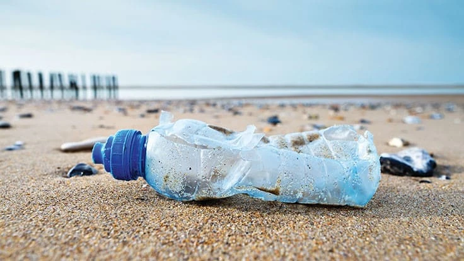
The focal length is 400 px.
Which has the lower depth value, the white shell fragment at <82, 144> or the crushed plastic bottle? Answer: the crushed plastic bottle
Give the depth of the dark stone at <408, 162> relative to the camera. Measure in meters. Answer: about 0.359 meters
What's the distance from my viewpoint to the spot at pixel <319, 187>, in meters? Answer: about 0.265 meters
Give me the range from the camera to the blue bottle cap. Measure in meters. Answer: about 0.250 meters
